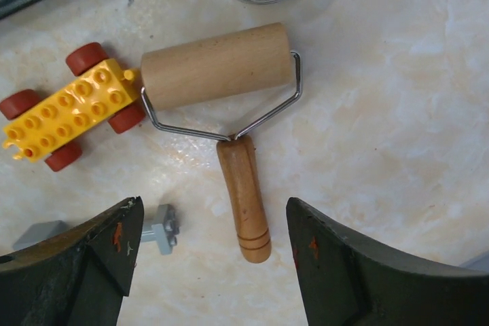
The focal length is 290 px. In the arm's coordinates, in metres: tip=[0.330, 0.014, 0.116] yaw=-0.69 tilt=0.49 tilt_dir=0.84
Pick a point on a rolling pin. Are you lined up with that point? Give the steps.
Rolling pin: at (229, 64)
Spot straight below the gripper: (212, 143)
Gap right in the picture ≈ 0.011 m
Gap up in the picture ≈ 0.065 m
Picture right, in the arm's axes = (cos(yaw), sin(yaw)) = (cos(-0.69), sin(-0.69)) = (0.771, -0.637)
Picture up, in the arm's axes = (-sin(yaw), cos(yaw)) = (0.637, 0.771)
Move = gap right · picture right + gap up · picture up = 0.011 · (0.771, -0.637) + 0.065 · (0.637, 0.771) = (0.050, 0.043) m
Target = tip + move = (0.330, 0.014) + (0.050, 0.043) = (0.380, 0.057) m
Length of the move = √(0.050² + 0.043²) = 0.066 m
Lined up (within 0.02 m)? 0.066 ≥ 0.02, so no
